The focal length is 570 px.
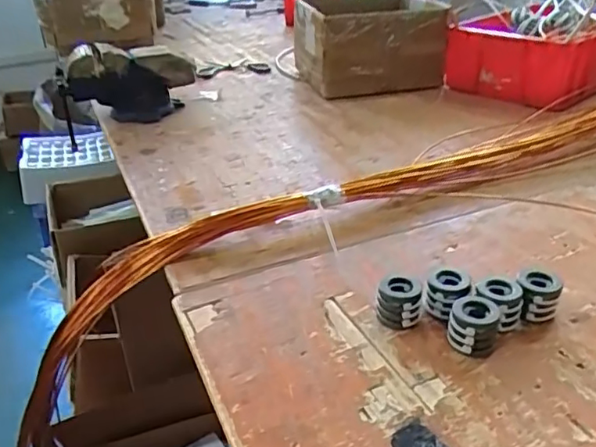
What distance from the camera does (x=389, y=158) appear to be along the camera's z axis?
1074 millimetres

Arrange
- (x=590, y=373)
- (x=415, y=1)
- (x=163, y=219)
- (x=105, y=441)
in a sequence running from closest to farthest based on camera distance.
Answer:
(x=590, y=373) → (x=163, y=219) → (x=105, y=441) → (x=415, y=1)

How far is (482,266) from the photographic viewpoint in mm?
737

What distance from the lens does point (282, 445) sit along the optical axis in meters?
0.490

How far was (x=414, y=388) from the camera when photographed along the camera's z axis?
0.546m

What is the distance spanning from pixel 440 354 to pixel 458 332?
0.029 meters

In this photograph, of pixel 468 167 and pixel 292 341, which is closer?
pixel 292 341

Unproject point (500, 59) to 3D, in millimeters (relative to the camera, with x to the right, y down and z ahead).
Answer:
(495, -401, 1388)

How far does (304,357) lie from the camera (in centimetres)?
58.5

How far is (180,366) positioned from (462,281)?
551mm

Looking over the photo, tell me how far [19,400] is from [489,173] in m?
1.439

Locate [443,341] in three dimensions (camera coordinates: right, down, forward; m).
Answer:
(0.154, 0.125, 0.597)

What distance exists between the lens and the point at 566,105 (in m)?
1.268

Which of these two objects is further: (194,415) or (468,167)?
(194,415)

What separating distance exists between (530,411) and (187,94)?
115.7 cm

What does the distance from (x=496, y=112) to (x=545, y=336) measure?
0.839 meters

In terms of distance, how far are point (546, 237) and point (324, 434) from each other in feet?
1.486

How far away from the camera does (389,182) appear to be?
0.888 metres

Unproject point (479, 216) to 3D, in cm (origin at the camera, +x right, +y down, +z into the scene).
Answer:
(27.1, -1.1, 84.5)

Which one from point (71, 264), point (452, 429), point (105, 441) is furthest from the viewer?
point (71, 264)

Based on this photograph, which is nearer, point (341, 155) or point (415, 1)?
point (341, 155)

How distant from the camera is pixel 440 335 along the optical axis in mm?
607

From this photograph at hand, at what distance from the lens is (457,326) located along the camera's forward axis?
0.586m
